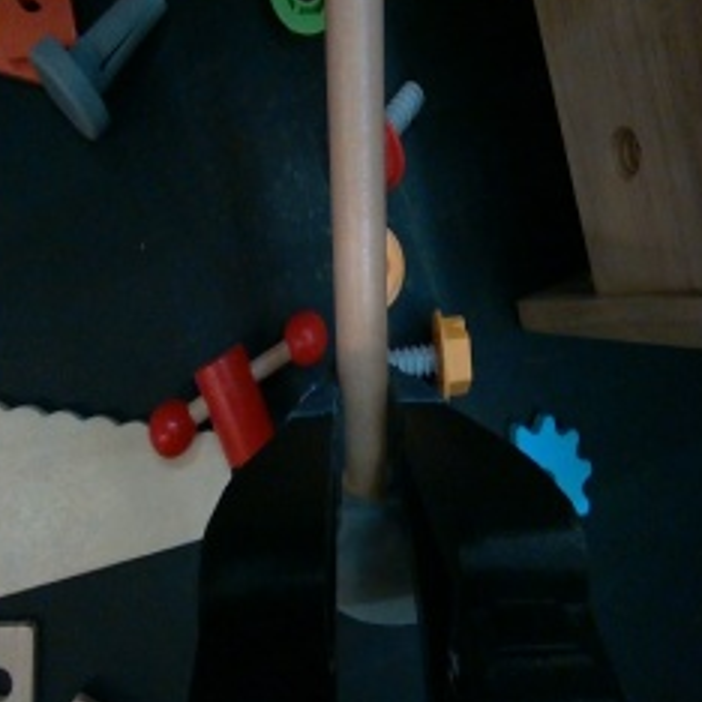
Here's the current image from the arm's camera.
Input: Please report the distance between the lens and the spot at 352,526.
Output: 122 millimetres
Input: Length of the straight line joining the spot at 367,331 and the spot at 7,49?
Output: 219 millimetres
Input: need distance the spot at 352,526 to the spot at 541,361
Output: 176 millimetres
